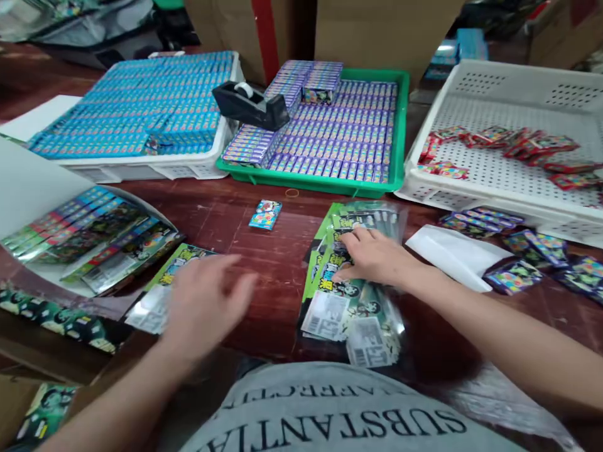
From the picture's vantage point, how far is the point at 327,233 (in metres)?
0.40

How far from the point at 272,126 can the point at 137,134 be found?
0.985 ft

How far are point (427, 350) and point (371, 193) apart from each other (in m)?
0.36

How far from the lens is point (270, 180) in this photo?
0.43 metres

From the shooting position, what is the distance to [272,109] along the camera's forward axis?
379mm

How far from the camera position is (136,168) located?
1.398ft

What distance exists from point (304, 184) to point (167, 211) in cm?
32.1

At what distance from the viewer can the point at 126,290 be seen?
374 millimetres

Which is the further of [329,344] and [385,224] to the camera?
[385,224]

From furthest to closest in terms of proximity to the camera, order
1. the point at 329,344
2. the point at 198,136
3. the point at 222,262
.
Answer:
1. the point at 198,136
2. the point at 329,344
3. the point at 222,262

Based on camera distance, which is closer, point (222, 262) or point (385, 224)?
point (222, 262)

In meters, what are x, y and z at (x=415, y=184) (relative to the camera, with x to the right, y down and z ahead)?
(0.221, -0.109, 0.393)

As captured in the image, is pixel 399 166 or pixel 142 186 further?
pixel 142 186

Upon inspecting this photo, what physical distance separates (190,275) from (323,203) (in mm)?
316

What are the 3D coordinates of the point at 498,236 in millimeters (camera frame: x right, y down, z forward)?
(388, 28, 405)

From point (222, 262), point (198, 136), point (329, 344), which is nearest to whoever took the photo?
point (222, 262)

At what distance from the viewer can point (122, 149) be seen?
1.319 feet

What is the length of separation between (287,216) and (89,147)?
45.9 centimetres

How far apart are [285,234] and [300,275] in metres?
0.11

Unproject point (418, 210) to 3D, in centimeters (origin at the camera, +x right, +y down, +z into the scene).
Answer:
(24.7, -4.3, 43.2)

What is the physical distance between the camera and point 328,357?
1.045ft

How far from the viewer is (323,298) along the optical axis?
349 mm

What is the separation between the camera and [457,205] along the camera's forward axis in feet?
1.34
